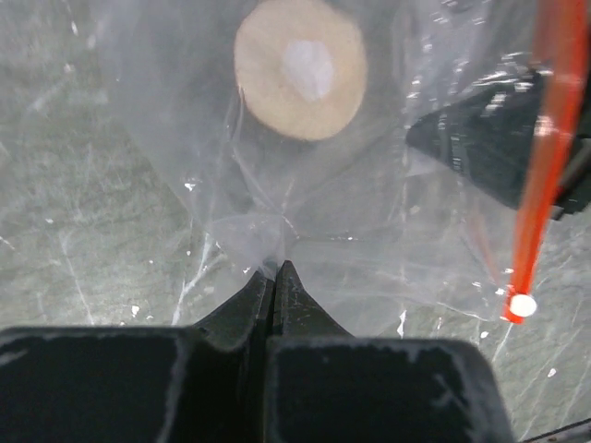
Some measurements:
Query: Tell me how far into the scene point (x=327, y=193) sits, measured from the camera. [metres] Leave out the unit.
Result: 0.243
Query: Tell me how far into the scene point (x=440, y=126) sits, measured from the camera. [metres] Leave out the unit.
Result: 0.223
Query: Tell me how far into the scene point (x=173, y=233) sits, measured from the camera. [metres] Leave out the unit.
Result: 0.224
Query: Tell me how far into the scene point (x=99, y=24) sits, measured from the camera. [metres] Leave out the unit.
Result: 0.190
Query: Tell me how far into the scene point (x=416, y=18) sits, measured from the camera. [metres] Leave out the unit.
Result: 0.239
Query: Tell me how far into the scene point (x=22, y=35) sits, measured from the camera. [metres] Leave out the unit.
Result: 0.182
